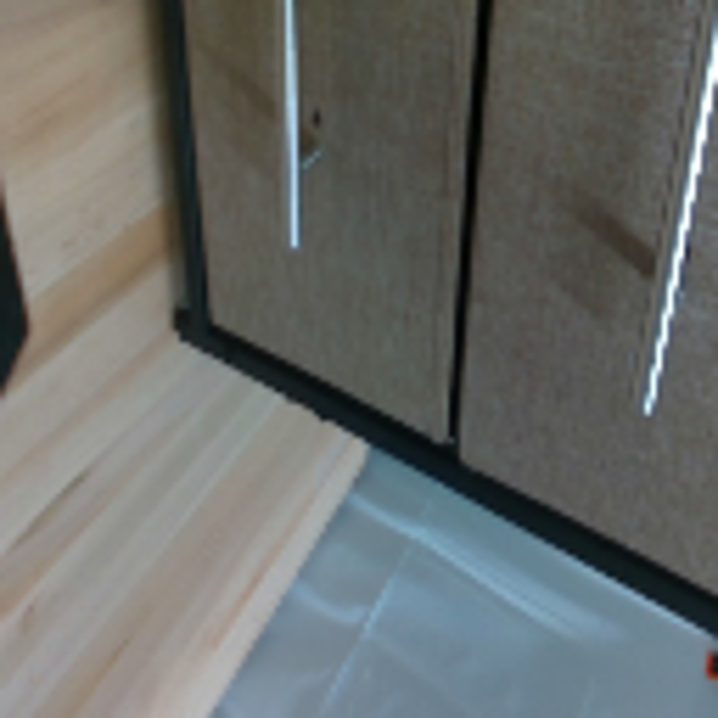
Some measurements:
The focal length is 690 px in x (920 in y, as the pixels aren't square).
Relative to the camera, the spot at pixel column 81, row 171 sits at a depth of 0.462 m.
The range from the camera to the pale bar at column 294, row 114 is 0.408 m.
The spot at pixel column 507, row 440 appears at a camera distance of 0.421 m.
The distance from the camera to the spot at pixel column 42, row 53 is 0.422 m.
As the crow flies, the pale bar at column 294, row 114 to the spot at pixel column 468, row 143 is 0.105 m.
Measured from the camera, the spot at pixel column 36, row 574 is 0.494 m away.
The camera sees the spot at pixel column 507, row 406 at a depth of 0.413 m.
